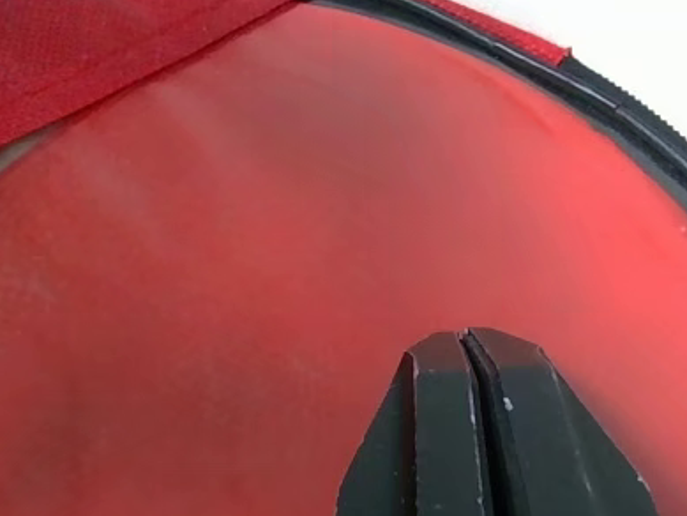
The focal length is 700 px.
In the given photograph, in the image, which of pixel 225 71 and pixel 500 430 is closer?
pixel 500 430

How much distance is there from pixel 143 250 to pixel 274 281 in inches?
0.93

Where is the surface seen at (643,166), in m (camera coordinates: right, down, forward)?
(0.056, -0.017, 0.128)

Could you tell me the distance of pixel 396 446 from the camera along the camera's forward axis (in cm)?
7.1

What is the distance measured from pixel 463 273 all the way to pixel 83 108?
0.262ft

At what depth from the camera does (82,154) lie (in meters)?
0.13

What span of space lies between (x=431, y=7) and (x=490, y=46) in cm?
1.7

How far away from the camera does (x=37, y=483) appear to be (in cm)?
10.2

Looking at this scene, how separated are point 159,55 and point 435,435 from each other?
0.11 m

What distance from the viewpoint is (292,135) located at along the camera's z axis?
5.26 inches

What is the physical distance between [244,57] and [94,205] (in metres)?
0.04

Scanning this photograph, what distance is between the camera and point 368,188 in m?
0.12

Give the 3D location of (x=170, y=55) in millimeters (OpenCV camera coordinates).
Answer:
(-35, -41, 146)

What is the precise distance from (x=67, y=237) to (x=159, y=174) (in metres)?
0.02

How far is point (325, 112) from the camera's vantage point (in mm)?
136

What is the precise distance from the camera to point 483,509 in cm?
6.1

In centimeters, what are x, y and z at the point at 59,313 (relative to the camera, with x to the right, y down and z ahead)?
(-4.6, 0.9, 11.7)

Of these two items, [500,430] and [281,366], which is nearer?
[500,430]

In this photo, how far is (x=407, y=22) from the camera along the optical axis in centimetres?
15.2

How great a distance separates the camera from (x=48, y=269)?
12.1 centimetres

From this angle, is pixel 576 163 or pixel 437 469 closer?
pixel 437 469
